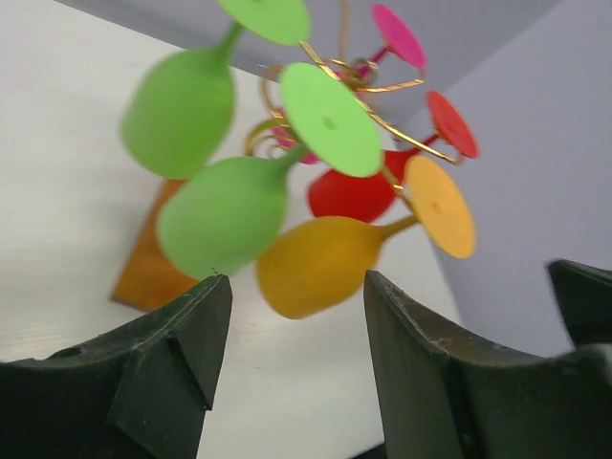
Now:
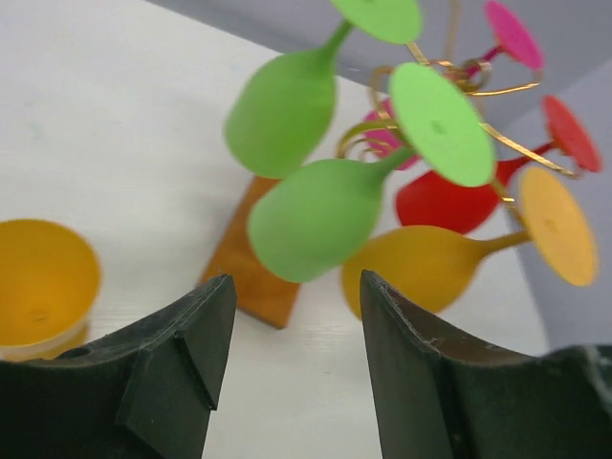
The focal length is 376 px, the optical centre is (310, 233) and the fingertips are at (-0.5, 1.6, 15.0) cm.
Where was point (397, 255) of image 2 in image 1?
[307, 246]
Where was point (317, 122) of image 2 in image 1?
[219, 121]
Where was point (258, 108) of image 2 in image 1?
[155, 108]
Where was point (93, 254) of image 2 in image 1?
out of view
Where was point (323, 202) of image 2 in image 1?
[230, 200]
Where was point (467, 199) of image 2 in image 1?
[371, 188]
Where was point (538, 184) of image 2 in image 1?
[424, 171]
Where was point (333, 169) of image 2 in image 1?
[239, 167]
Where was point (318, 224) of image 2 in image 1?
[227, 222]
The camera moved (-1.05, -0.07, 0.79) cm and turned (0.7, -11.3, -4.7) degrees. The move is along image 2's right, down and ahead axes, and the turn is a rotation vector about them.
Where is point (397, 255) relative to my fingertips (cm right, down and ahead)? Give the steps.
Match in image 1: (307, 246)
Lens distortion: small
With the camera's turn undone = (307, 246) rotated by (-0.7, 11.3, 4.7) degrees = (381, 254)
Disparity in x = 381 − 397 = -16 px
Pixels from centre = 381 − 310 = 71 px
Depth = (focal length × move right − pixels from centre × move ahead) ÷ disparity = (376 × (-1.05) − 71 × 0.79) ÷ (-16) = (-394.8 − 56.09) ÷ (-16) = -450.89 ÷ (-16) = 28.2 cm
Right of the camera = (x − centre x) × depth ÷ focal length = (397 − 310) × 28.2 ÷ 376 = 6.5 cm
Down from the camera = (y − centre y) × depth ÷ focal length = (255 − 233) × 28.2 ÷ 376 = 1.6 cm
Offset = (right, down, depth) − fingertips = (6.5, 1.6, 28.2) − (-0.5, 1.6, 15.0) = (7.0, 0.0, 13.2) cm
Between the fingers? no
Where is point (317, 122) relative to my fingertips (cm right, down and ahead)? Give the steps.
Match in image 1: (219, 121)
Lens distortion: small, but there's too little parallax to triangulate reliably
Depth ≈ 28.6 cm
Right of the camera = (x − centre x) × depth ÷ focal length = (317 − 310) × 28.6 ÷ 376 = 0.5 cm
Down from the camera = (y − centre y) × depth ÷ focal length = (122 − 233) × 28.6 ÷ 376 = -8.4 cm
Offset = (right, down, depth) − fingertips = (0.5, -8.4, 28.6) − (-0.5, 1.6, 15.0) = (1.0, -10.0, 13.6) cm
Between the fingers? no
